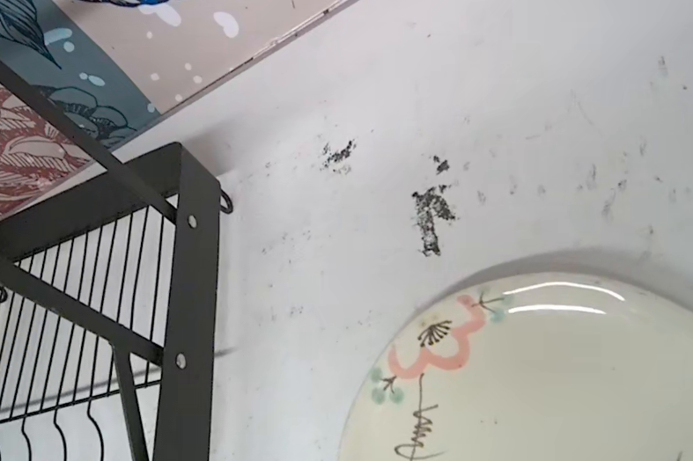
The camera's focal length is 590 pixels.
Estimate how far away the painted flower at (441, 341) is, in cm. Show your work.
Real size: about 5.5 cm
Endpoints: (405, 379), (479, 303)
Size in pixels = sqrt((479 - 405)^2 + (379 - 303)^2) = 106 px
Distance = focal length * real size / size in pixels = 590 * 5.5 / 106 = 30.6 cm
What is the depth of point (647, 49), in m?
0.345
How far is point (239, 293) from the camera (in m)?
0.431
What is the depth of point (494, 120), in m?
0.379
